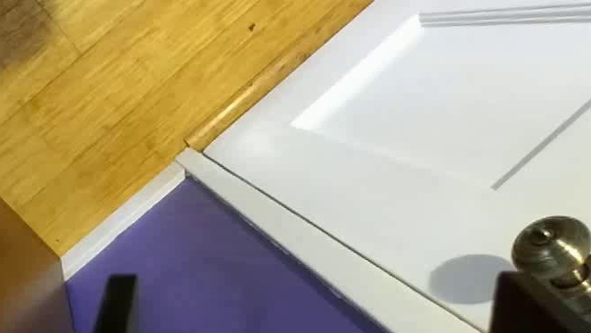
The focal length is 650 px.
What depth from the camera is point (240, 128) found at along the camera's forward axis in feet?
4.165

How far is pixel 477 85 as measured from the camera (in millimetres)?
886

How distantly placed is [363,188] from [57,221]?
0.676 meters

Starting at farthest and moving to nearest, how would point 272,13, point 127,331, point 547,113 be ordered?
point 272,13, point 547,113, point 127,331

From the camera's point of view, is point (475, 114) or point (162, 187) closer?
point (475, 114)

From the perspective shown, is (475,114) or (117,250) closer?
(475,114)

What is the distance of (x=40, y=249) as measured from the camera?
1.146 meters

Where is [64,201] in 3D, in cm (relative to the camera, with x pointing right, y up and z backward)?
(-44.5, -6.5, -121.4)

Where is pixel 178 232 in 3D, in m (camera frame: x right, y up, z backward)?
(-0.188, -0.106, -1.032)

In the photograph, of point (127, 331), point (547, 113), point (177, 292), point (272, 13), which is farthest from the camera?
point (272, 13)

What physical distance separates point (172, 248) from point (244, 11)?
1.722ft

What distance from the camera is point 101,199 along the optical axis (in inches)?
48.95

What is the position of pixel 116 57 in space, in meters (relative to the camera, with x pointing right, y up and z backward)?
(-0.334, 0.203, -1.205)

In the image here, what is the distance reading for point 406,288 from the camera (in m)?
0.611

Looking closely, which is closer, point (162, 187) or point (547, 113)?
point (547, 113)

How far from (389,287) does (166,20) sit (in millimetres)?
793

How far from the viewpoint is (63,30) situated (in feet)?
3.796

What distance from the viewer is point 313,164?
956 millimetres

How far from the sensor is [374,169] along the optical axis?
0.844 meters

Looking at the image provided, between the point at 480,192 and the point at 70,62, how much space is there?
798 mm

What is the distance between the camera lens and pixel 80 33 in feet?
3.838

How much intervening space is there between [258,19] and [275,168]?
1.336ft

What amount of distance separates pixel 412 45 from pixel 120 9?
0.517m
